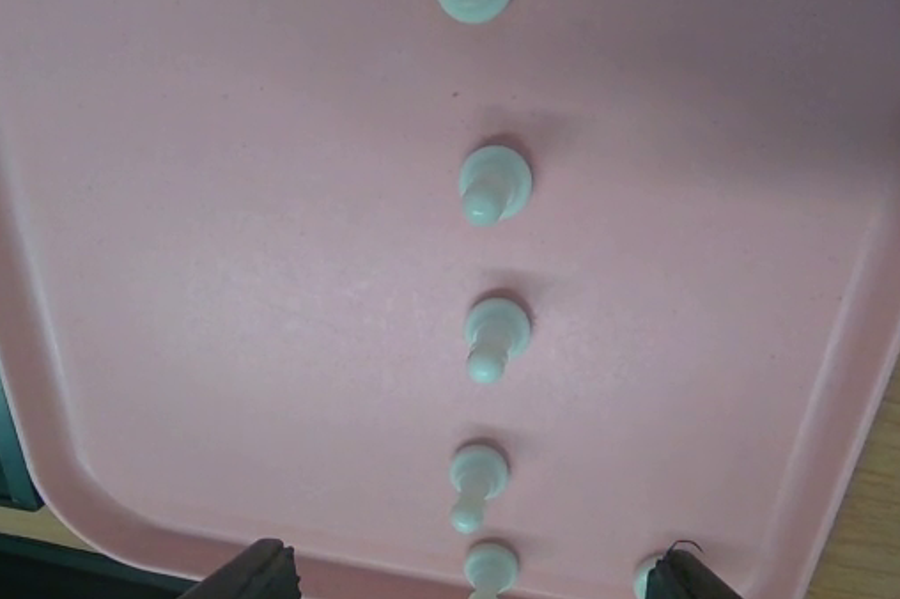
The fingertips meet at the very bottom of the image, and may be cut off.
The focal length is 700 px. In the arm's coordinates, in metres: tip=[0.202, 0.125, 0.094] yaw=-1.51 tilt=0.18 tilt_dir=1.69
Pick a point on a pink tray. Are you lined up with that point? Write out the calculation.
Pink tray: pixel (204, 123)
Spot straight below the gripper: (541, 331)
Gap right in the image: about -0.079 m
Gap up in the image: about 0.047 m
Image right, in the arm's axes = (cos(yaw), sin(yaw)) = (cos(-1.51), sin(-1.51)) = (0.061, -0.998)
Image up, in the arm's axes = (-sin(yaw), cos(yaw)) = (0.998, 0.061)
Move = gap right * image right + gap up * image up = -0.079 * (0.061, -0.998) + 0.047 * (0.998, 0.061) = (0.042, 0.082) m
New position = tip + move = (0.202, 0.125) + (0.042, 0.082) = (0.244, 0.207) m
Length of the move = sqrt(0.042^2 + 0.082^2) = 0.092 m
Lined up (within 0.02 m)? 0.092 >= 0.02, so no
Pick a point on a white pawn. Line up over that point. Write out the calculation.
White pawn: pixel (491, 562)
Spot straight below the gripper: (541, 331)
Gap right in the image: about -0.011 m
Gap up in the image: about -0.072 m
Image right, in the arm's axes = (cos(yaw), sin(yaw)) = (cos(-1.51), sin(-1.51)) = (0.061, -0.998)
Image up, in the arm's axes = (-sin(yaw), cos(yaw)) = (0.998, 0.061)
Move = gap right * image right + gap up * image up = -0.011 * (0.061, -0.998) + (-0.072) * (0.998, 0.061) = (-0.073, 0.007) m
New position = tip + move = (0.202, 0.125) + (-0.073, 0.007) = (0.129, 0.132) m
Length of the move = sqrt((-0.073)^2 + 0.007^2) = 0.073 m
Lined up already (within 0.02 m)? 0.073 >= 0.02, so no
